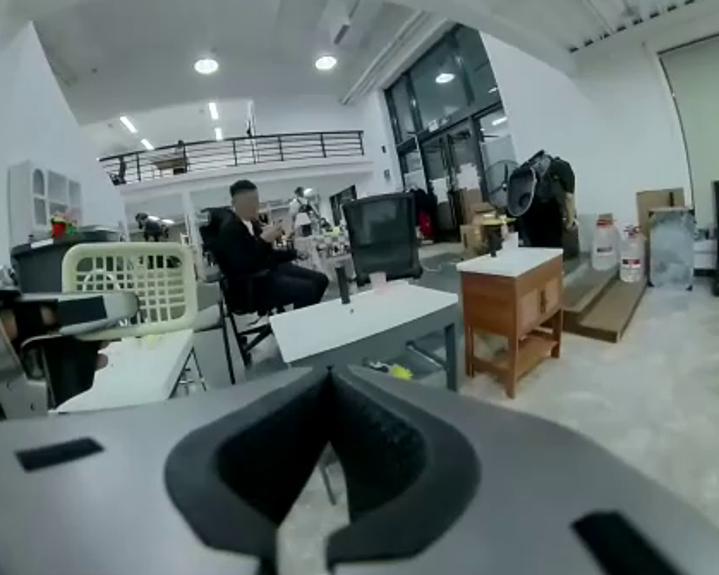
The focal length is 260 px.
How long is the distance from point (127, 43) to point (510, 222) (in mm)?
8119

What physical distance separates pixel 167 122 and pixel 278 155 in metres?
3.23

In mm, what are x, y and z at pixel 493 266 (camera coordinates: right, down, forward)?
(790, -102, 1455)

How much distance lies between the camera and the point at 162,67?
3.59 metres

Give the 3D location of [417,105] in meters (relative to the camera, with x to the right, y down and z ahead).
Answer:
(1.535, -4.350, 5.285)

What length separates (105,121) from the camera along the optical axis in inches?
159.07

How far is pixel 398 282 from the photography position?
1.38 m

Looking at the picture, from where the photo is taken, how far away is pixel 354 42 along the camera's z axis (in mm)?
4469

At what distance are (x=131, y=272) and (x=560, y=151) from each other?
445.7 cm

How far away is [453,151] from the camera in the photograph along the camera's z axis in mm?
4968

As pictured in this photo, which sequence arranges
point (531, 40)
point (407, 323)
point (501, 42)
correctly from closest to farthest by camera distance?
point (407, 323) < point (531, 40) < point (501, 42)

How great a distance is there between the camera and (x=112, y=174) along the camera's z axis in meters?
4.39

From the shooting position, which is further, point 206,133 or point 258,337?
point 206,133

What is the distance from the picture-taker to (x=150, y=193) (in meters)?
4.81

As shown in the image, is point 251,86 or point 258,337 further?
point 251,86

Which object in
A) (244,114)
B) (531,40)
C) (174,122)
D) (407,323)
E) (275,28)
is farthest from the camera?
(244,114)

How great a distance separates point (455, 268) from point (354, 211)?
2.60 metres

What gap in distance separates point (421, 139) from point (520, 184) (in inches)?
162.97

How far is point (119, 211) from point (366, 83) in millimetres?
6576

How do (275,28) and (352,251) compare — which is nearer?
(352,251)

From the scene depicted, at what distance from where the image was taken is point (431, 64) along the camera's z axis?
4460 millimetres

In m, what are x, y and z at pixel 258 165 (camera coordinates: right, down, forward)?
(-2.586, -3.084, 5.787)

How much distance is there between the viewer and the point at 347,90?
20.089 feet
